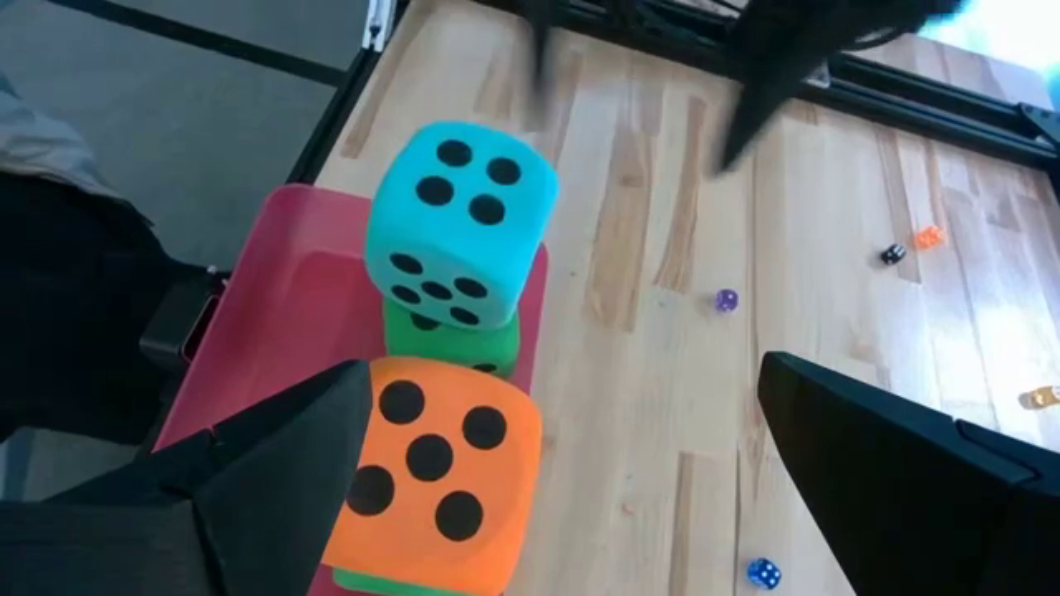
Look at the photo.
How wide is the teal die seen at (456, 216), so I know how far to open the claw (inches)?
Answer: 3.0
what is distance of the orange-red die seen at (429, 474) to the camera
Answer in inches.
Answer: 7.6
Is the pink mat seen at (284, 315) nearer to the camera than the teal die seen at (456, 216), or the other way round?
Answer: teal die
